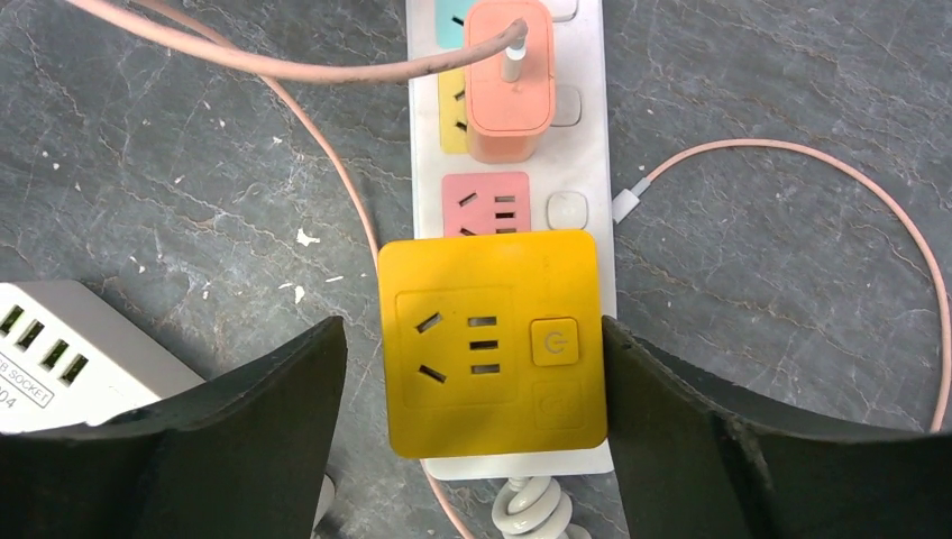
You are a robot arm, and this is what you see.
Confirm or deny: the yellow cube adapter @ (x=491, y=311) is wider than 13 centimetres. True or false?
false
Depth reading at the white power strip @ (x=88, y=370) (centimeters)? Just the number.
18.7
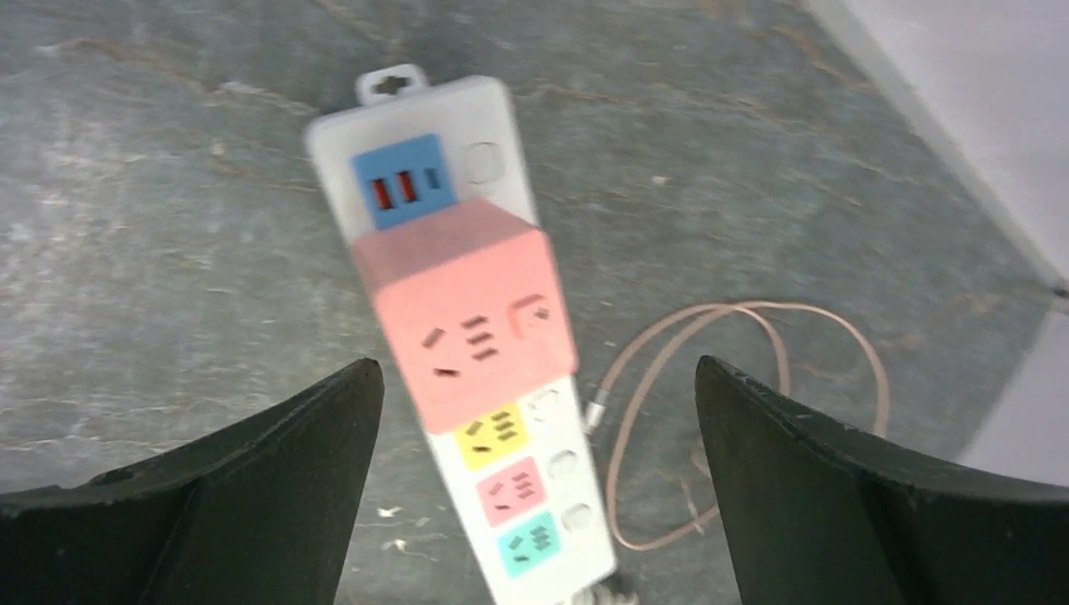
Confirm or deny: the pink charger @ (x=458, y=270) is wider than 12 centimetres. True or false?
false
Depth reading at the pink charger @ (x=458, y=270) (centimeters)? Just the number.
16.9
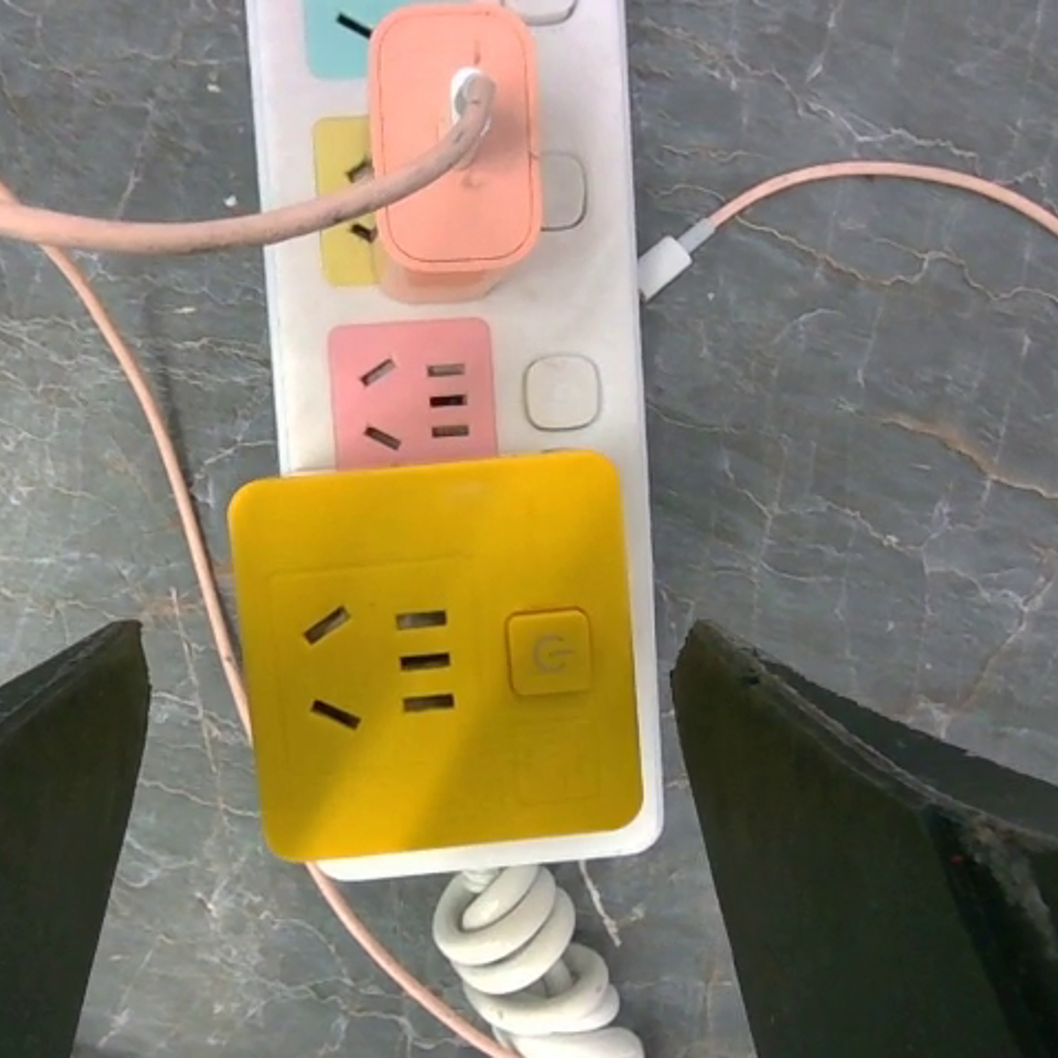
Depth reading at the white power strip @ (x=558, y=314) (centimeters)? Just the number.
19.9
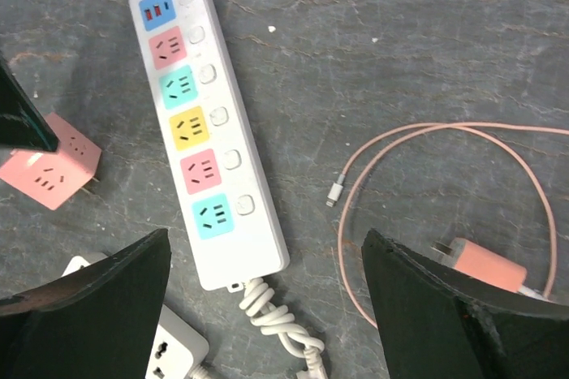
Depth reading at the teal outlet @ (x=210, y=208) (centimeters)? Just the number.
30.8
